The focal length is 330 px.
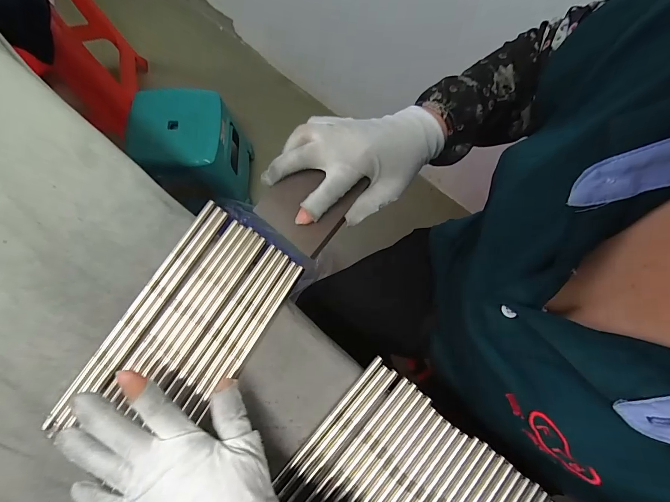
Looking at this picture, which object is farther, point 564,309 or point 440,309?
point 440,309

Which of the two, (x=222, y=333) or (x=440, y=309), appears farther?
(x=440, y=309)

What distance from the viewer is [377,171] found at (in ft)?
0.915

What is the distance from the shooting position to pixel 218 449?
0.216 m

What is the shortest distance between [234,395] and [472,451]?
195mm

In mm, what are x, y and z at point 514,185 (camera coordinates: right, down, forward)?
(135, -50, 249)

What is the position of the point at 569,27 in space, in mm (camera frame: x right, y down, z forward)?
(198, -188, 279)

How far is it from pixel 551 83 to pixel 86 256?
437 mm

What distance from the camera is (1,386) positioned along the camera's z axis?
273 mm

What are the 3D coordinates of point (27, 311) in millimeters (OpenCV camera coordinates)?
(-269, 53, 290)

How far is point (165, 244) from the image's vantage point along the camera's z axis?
310mm

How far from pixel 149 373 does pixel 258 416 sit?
0.317ft

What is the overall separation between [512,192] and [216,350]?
0.885ft

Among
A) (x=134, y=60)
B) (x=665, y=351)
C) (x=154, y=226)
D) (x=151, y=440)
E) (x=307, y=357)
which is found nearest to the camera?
(x=665, y=351)

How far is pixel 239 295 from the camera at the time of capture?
0.970ft

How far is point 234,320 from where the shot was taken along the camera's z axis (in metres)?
0.289

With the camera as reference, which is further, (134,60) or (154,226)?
(134,60)

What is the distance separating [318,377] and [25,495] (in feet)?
0.785

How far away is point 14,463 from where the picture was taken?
259 mm

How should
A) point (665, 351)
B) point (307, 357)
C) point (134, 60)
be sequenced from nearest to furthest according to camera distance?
point (665, 351) → point (307, 357) → point (134, 60)

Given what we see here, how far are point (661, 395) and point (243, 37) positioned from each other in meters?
1.546

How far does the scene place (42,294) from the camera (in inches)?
11.58

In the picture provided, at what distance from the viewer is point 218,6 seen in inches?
49.97
